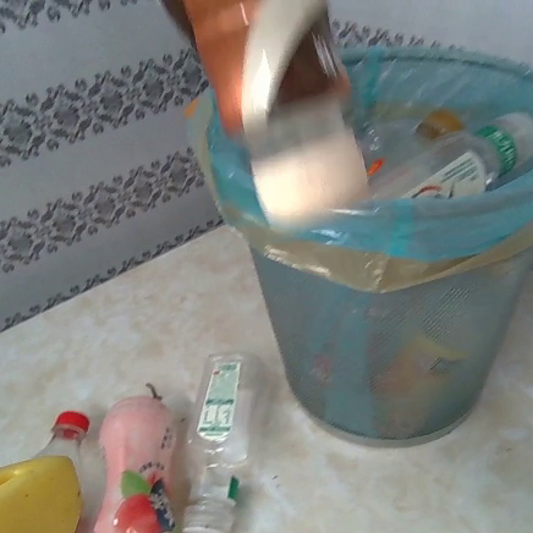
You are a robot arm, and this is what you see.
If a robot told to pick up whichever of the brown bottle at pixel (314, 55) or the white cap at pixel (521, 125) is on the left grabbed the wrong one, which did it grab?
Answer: the white cap
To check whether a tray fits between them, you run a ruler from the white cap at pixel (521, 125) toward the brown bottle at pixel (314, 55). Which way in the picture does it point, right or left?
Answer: left
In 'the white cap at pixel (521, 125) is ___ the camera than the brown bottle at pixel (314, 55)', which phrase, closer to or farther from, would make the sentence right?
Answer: farther from
